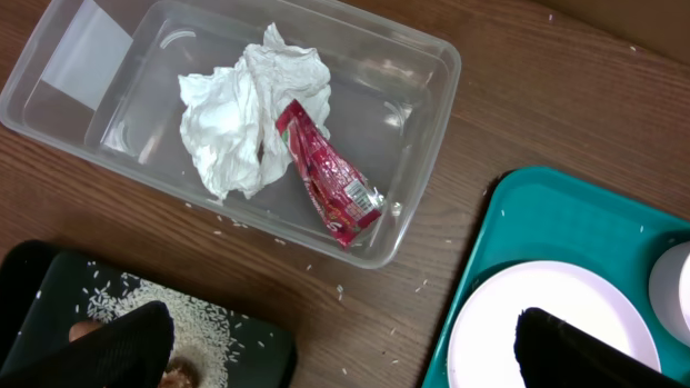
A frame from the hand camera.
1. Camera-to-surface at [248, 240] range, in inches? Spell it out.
fourteen inches
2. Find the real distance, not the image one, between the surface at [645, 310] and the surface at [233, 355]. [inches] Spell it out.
sixteen inches
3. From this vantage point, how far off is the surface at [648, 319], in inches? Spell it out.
thirteen inches
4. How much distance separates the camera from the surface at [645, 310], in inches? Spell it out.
fourteen inches
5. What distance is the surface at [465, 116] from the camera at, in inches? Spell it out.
fifteen inches
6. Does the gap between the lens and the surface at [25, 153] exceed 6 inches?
yes
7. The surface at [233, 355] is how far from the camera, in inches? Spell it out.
thirteen inches
